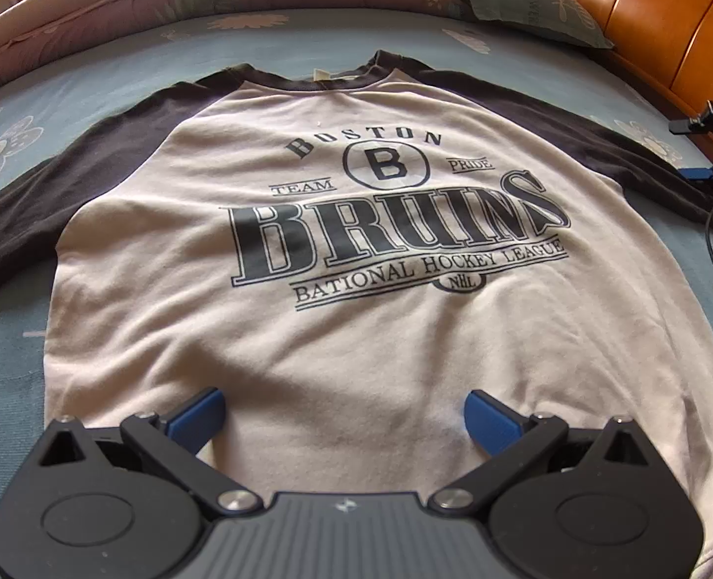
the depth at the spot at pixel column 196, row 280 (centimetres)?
approximately 17.5 centimetres
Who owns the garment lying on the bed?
I can't tell who owns it from the photo.
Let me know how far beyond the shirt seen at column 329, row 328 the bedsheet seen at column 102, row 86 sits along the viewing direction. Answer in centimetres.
approximately 18.0 centimetres
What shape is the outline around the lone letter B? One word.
Circle
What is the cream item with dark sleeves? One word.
Shirt
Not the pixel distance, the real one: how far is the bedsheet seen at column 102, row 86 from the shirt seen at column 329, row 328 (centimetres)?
approximately 47.0 centimetres
